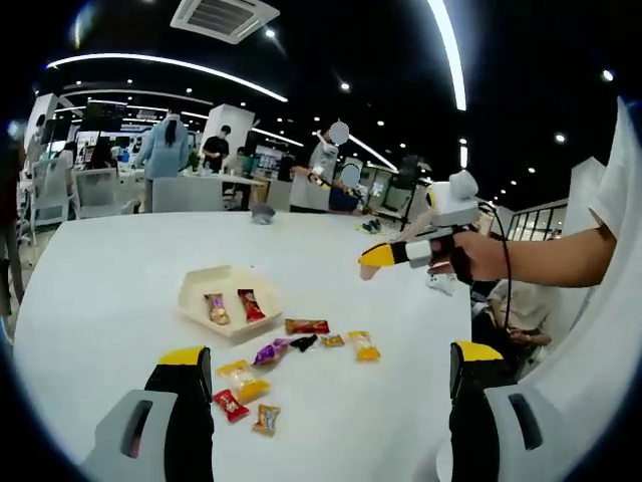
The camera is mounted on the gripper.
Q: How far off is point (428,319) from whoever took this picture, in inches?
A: about 20.7 inches
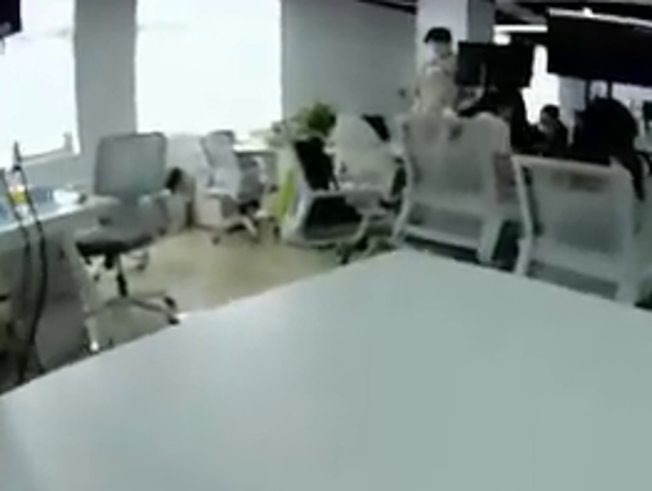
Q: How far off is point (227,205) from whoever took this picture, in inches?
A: about 178.5 inches
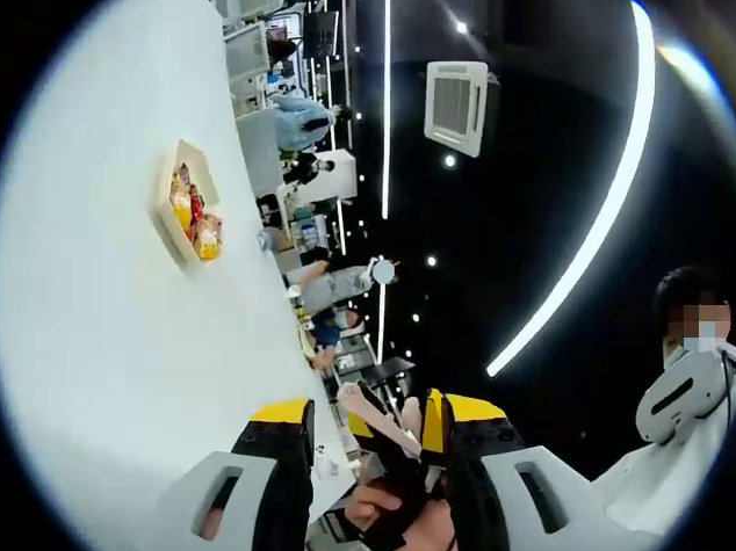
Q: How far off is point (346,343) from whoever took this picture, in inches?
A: about 242.7 inches
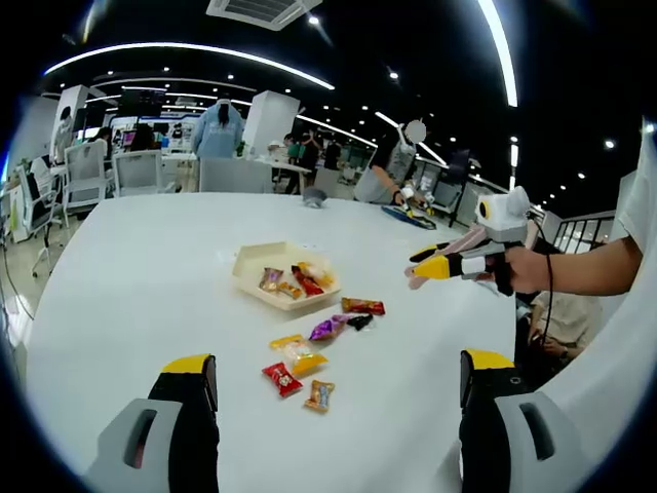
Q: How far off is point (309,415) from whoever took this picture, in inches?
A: about 7.5 inches
